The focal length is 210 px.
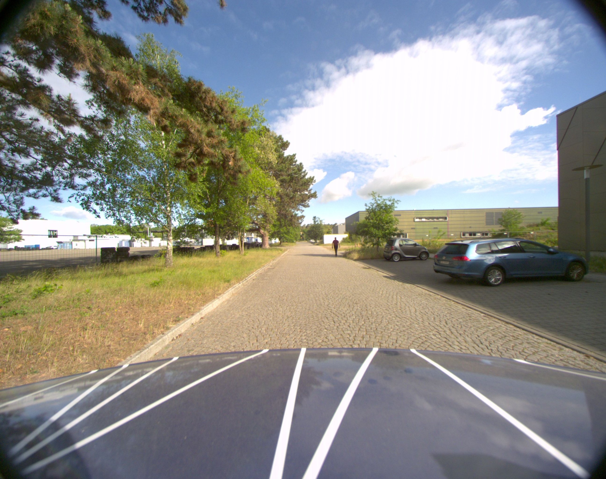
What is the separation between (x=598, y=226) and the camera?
13.5 m

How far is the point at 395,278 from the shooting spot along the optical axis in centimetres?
925

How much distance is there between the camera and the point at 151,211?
11626 millimetres

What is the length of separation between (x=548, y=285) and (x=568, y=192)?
47.1 feet

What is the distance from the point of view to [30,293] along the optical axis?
5680mm

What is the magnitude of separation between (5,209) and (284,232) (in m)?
46.5

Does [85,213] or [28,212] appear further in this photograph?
[85,213]

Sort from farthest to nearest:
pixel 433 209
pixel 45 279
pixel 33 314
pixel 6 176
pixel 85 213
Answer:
pixel 433 209
pixel 85 213
pixel 45 279
pixel 6 176
pixel 33 314

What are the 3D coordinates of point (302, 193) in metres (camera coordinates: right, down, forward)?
(-0.18, -5.75, 25.22)

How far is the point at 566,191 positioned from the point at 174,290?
2430cm

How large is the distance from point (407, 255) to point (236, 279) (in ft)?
36.3

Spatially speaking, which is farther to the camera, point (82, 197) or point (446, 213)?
point (446, 213)

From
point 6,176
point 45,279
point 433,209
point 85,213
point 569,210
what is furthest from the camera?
point 433,209

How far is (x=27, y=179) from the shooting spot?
6618mm

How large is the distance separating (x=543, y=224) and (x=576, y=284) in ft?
227

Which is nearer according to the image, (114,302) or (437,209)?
(114,302)

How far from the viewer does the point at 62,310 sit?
4.49 m

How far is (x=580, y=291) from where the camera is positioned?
6.01 meters

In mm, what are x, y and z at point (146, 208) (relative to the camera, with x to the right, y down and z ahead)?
(-7514, -1597, 10163)

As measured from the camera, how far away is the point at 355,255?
17167 mm

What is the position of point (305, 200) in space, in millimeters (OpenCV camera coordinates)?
(176, -5777, 29513)

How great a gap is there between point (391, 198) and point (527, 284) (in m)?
11.2

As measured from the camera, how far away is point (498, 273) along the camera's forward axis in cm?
648
